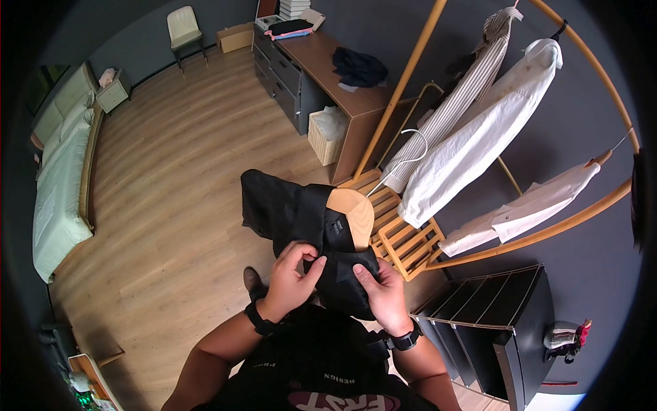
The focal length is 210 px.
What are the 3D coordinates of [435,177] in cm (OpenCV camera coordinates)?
(30.3, -6.8, 53.1)

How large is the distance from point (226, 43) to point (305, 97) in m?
1.696

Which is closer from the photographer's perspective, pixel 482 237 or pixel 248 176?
pixel 248 176

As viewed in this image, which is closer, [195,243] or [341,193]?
[341,193]

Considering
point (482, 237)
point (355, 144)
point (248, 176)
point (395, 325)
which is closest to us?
point (395, 325)

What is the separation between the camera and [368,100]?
934mm

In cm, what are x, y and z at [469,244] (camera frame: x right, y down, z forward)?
(52.0, 15.6, 62.8)

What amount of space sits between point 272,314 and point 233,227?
43.76 inches

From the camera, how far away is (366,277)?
1.079 feet

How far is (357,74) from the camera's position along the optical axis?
0.925m

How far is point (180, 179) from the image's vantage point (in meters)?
1.357

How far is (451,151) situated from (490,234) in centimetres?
34.3

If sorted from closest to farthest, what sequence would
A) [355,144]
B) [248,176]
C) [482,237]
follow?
[248,176], [482,237], [355,144]

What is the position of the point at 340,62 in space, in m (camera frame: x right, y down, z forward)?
(0.068, -0.752, 0.955)

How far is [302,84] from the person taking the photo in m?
1.151

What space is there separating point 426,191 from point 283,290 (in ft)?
1.604

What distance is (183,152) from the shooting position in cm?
142.7

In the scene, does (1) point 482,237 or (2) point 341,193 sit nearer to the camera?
(2) point 341,193

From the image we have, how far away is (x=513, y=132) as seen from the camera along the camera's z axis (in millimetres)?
285

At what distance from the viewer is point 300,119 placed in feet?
4.650

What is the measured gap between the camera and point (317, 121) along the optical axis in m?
1.324

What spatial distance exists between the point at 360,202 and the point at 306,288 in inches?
6.77

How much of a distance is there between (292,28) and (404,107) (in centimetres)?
96.6
